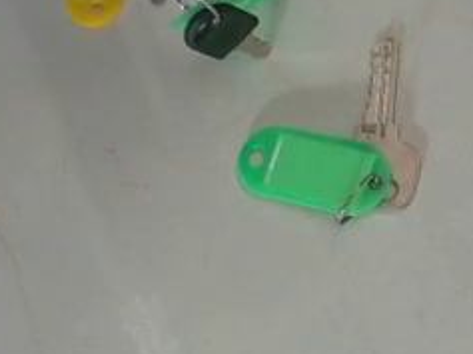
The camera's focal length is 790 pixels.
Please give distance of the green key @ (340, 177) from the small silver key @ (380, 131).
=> 0.018 m
